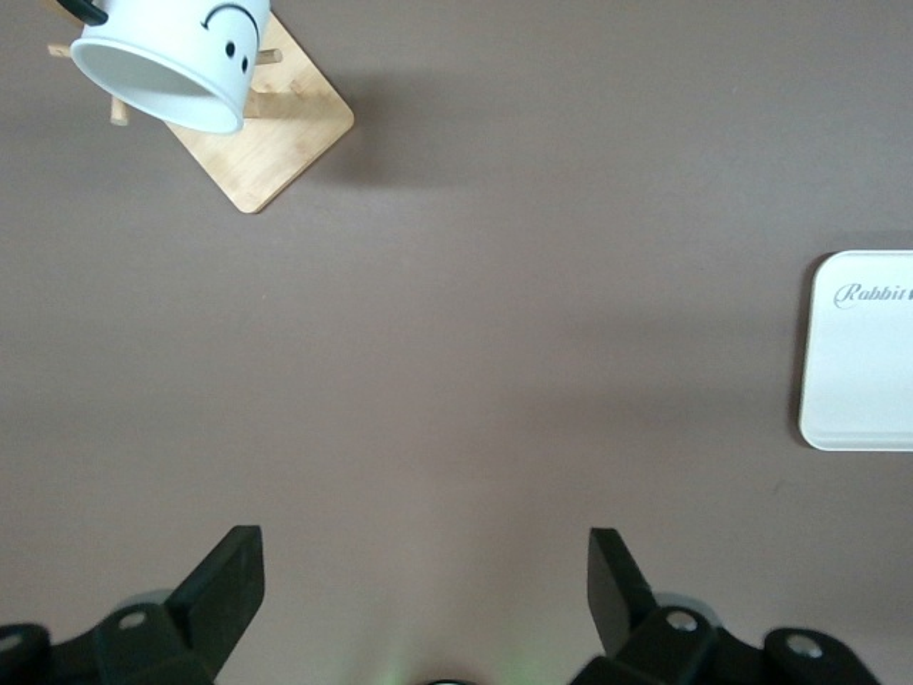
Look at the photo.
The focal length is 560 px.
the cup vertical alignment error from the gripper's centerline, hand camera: Up: 8.1 inches
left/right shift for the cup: Left: 5.6 inches
